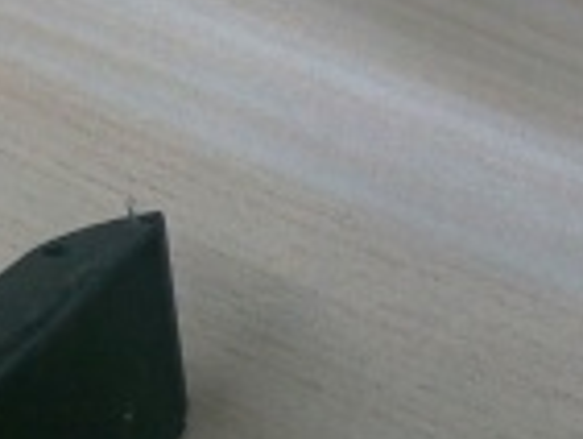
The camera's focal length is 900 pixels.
The spot at pixel <188, 6> — depth (inches)?
Answer:
5.1 in.
What distance separates the spot at pixel <535, 72> from the camera (inches)?
Answer:
4.4 in.
Give the depth of the spot at pixel <22, 72> relative to the camera. I need it in inches.
Answer:
5.1 in.
Which one is less deep in the scene, the spot at pixel <31, 93> or the spot at pixel <72, 370>?
Answer:
The spot at pixel <72, 370>.
Would you say the spot at pixel <270, 209> sits under 10 in away from the camera?
Answer:
Yes.
The spot at pixel <39, 101> is how far from the camera (inches)?
Answer:
5.0 in.
